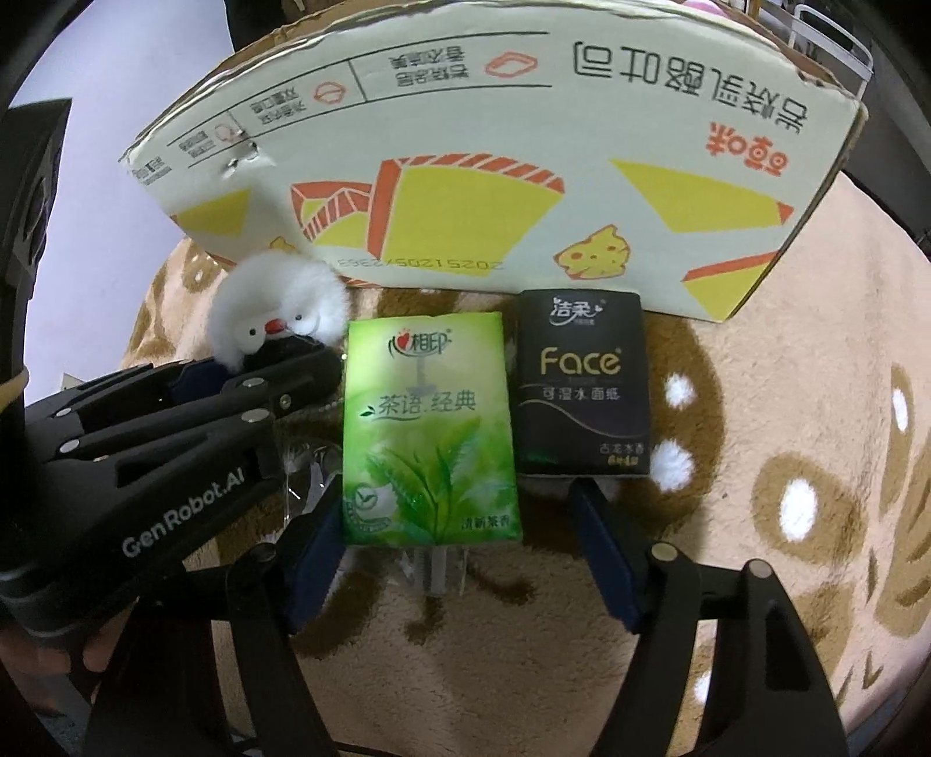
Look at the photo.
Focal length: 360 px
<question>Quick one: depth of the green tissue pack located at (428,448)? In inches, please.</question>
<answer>approx. 4.0 inches</answer>
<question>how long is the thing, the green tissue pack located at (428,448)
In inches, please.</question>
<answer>approx. 2.8 inches</answer>
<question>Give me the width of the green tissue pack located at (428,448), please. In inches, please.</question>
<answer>approx. 2.0 inches</answer>
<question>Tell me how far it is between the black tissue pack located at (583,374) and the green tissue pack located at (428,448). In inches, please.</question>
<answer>approx. 2.1 inches</answer>
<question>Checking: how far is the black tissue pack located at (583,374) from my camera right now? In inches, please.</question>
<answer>approx. 4.3 inches</answer>
